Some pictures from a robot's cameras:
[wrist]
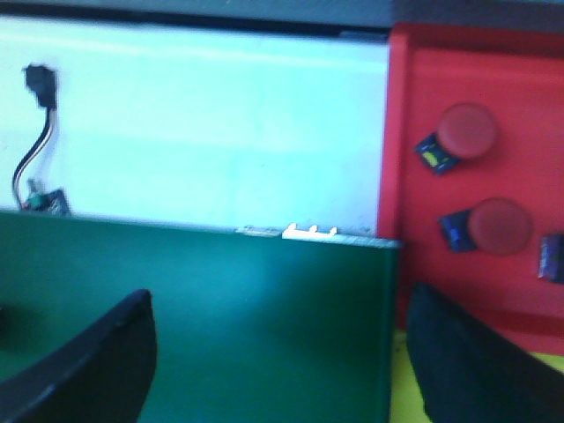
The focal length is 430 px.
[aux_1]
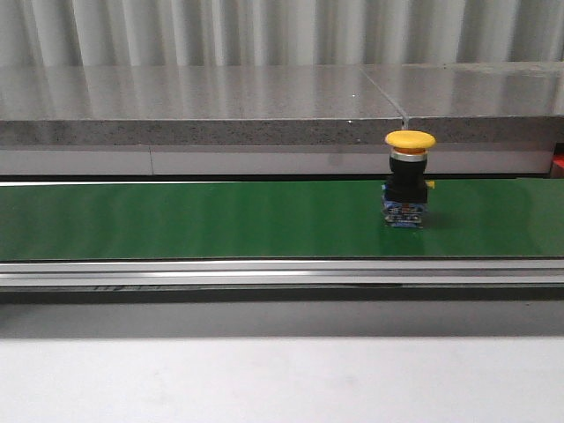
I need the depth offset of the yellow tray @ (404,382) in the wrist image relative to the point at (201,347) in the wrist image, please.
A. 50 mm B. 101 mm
A.
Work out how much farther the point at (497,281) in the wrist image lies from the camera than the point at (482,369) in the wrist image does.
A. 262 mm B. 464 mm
A.
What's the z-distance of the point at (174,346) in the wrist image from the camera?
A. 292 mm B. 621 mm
A.
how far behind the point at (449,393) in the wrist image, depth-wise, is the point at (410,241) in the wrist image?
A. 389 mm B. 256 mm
B.
